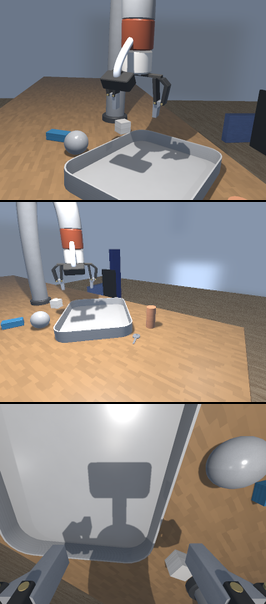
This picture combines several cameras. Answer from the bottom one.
**Question:** How far from the camera would you say the cube @ (178, 566) is?
a: 11.5 cm
b: 49.5 cm
c: 23.8 cm
**Answer:** c

**Question:** The ball @ (239, 462) and the tray @ (76, 455): which of them is farther from the lens?
a: the tray
b: the ball
**Answer:** a

**Question:** i need the depth for pixel (37, 475)
a: 16.9 cm
b: 10.8 cm
c: 26.6 cm
**Answer:** a

